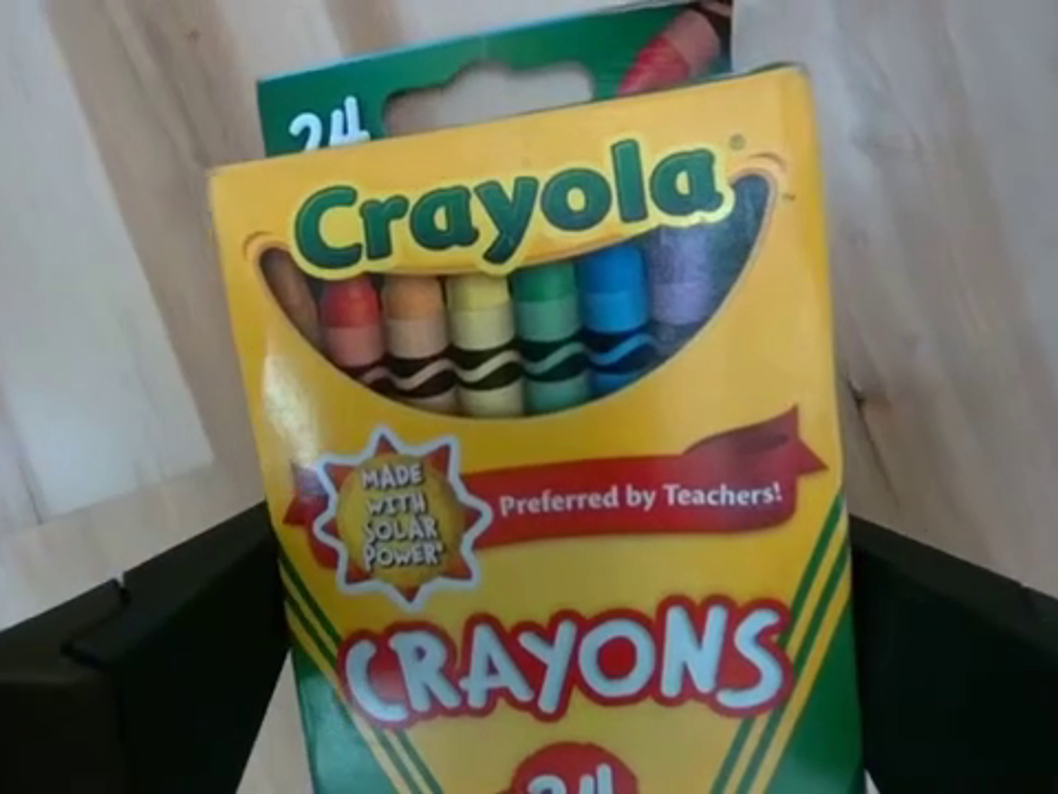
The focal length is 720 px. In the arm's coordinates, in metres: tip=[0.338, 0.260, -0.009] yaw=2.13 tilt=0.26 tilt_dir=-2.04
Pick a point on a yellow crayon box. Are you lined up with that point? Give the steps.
Yellow crayon box: pixel (521, 444)
Going straight down, the gripper lands at: (545, 522)
Gap right in the picture ≈ -0.002 m
Gap up in the picture ≈ 0.018 m
Picture right, in the arm's axes = (cos(yaw), sin(yaw)) = (cos(2.13), sin(2.13)) = (-0.531, 0.848)
Picture up, in the arm's axes = (-sin(yaw), cos(yaw)) = (-0.848, -0.531)
Move = gap right · picture right + gap up · picture up = -0.002 · (-0.531, 0.848) + 0.018 · (-0.848, -0.531) = (-0.014, -0.011) m
Goal = tip + move = (0.338, 0.260) + (-0.014, -0.011) = (0.324, 0.249) m
Distance to move = √((-0.014)² + (-0.011)²) = 0.018 m
Lined up (within 0.02 m)? 0.018 < 0.02, so yes
